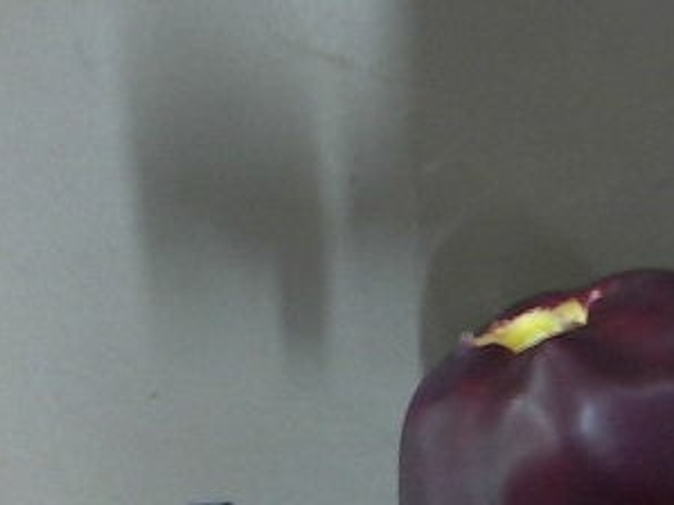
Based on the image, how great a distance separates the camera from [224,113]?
0.614 feet

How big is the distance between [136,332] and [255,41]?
0.06 metres

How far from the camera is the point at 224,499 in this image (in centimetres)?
21.5

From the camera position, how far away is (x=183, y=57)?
0.604 feet

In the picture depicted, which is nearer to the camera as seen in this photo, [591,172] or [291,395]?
[591,172]

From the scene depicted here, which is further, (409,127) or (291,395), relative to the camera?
(291,395)

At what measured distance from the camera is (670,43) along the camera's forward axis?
0.18 m

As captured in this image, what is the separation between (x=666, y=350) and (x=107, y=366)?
4.13 inches

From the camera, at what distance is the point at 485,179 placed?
187mm

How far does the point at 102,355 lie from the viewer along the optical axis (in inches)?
8.10

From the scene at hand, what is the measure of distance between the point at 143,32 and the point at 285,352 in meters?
0.07

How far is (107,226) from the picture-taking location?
196 mm

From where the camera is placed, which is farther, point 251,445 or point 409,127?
point 251,445

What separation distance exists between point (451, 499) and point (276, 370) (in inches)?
1.96

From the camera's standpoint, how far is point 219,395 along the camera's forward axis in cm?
20.7

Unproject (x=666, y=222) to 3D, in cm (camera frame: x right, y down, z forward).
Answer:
(6.0, -0.5, 18.7)

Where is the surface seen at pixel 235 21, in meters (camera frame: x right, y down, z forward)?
(-0.018, -0.040, 0.181)

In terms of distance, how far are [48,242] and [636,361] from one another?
10.7 cm

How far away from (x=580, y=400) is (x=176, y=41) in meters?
0.09

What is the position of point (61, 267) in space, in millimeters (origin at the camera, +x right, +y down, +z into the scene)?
(-50, 2, 200)

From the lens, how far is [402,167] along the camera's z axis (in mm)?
188
